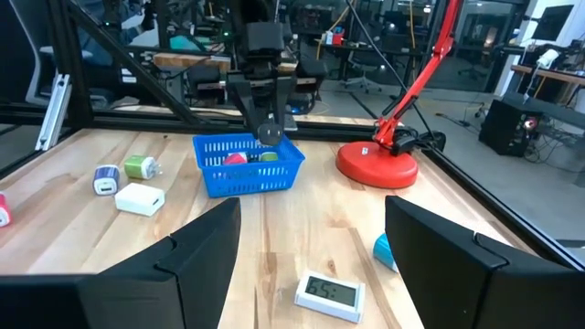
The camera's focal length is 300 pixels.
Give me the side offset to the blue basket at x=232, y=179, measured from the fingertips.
9 cm left or so.

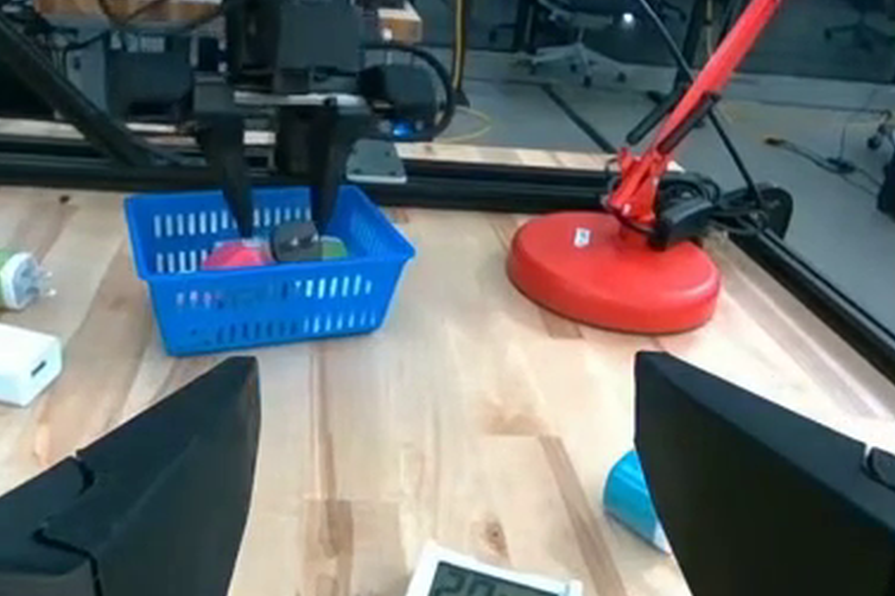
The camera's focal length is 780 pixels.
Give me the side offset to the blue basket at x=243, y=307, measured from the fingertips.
9 cm left or so.

